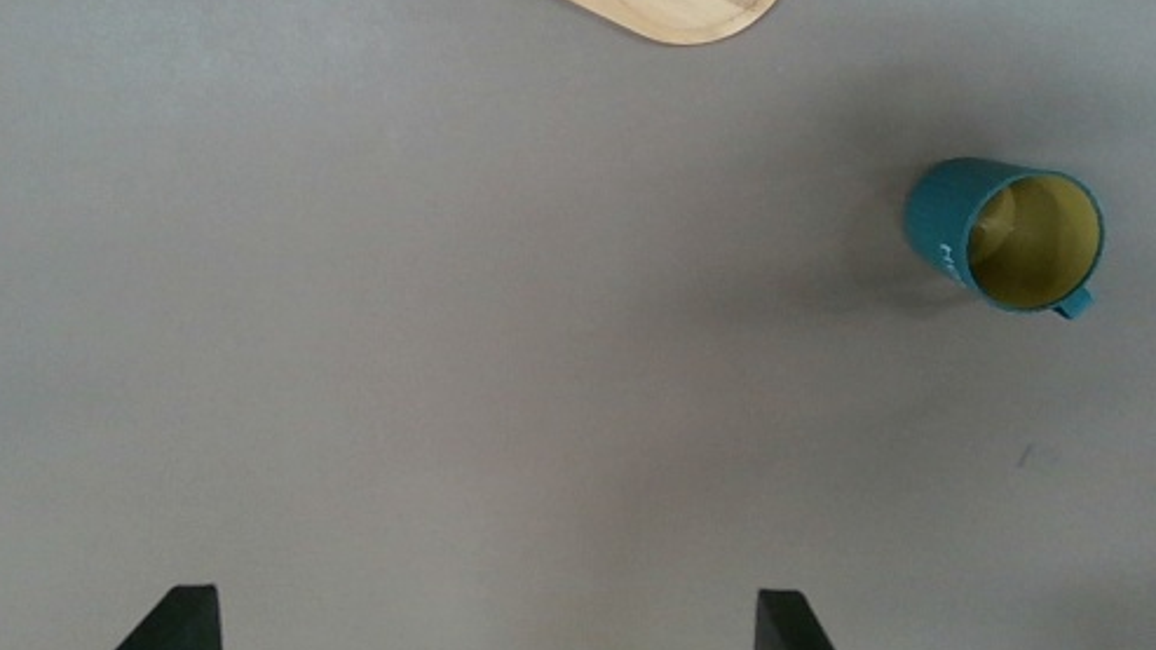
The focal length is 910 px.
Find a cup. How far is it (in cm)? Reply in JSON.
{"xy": [1014, 231], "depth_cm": 58.5}
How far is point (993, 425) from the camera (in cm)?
64.0
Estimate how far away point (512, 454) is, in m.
0.650
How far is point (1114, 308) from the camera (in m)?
0.618
